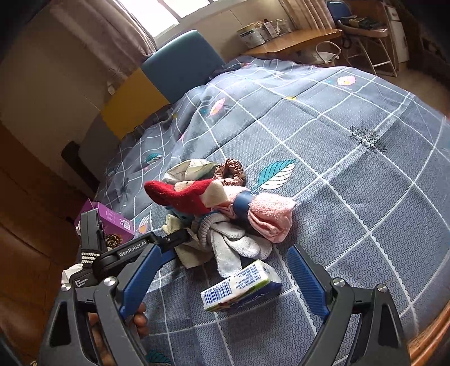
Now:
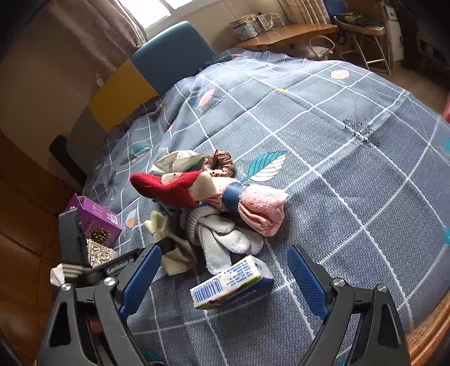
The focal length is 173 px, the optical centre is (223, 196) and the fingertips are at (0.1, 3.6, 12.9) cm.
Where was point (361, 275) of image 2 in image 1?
[366, 280]
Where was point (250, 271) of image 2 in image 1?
[258, 275]
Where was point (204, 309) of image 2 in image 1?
[213, 311]
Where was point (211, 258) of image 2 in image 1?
[222, 262]
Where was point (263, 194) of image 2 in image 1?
[272, 203]
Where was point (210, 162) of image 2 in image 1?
[222, 171]
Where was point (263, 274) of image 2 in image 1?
[271, 278]
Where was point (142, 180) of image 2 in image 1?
[156, 187]
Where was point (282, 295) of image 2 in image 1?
[289, 299]
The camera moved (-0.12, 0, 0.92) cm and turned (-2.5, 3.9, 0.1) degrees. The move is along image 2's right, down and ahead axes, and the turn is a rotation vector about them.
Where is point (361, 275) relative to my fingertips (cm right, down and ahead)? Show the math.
Same point in image 1: (366, 280)
Lens distortion: too large to triangulate
Depth by eye ≈ 12.1 cm
Right of the camera ≈ 14.1 cm
Down from the camera ≈ 8.1 cm
Offset = (right, down, depth) − fingertips = (14.1, 8.1, 12.1) − (0.1, 3.6, 12.9) = (14.0, 4.5, -0.8) cm
Between the fingers? no
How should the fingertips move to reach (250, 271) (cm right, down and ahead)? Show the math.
Same point in image 1: (258, 275)
Lens distortion: small
Without the rotation = (258, 275) rotated by (2.5, -3.9, -0.1) degrees = (245, 265)
Shift in y = 265 − 271 = -6 px, too small to triangulate
Depth by eye ≈ 13.7 cm
Right of the camera ≈ 2.3 cm
Down from the camera ≈ 6.4 cm
Offset = (right, down, depth) − fingertips = (2.3, 6.4, 13.7) − (0.1, 3.6, 12.9) = (2.2, 2.8, 0.8) cm
Between the fingers? no
